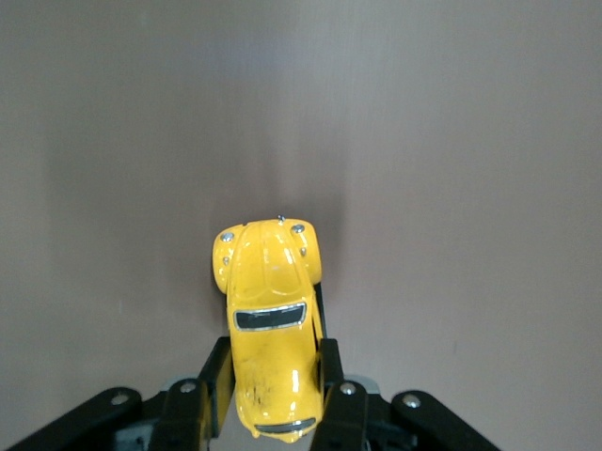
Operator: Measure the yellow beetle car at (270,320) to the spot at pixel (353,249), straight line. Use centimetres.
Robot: Roughly 5.7 centimetres.
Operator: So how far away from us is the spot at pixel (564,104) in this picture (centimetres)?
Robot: Roughly 17.7 centimetres.
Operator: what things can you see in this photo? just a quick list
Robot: toy car, gripper fingers, plain grey surface
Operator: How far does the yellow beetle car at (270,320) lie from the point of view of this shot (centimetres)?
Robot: Roughly 14.2 centimetres.
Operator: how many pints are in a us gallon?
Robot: there are 8 pints in a us gallon.
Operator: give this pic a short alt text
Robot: yellow toy car between black gripper jaws
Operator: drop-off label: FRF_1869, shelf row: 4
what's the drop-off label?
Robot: FRF_1869
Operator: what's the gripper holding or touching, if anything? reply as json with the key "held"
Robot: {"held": "yellow toy car"}
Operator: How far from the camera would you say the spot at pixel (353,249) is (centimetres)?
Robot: Roughly 17.7 centimetres.
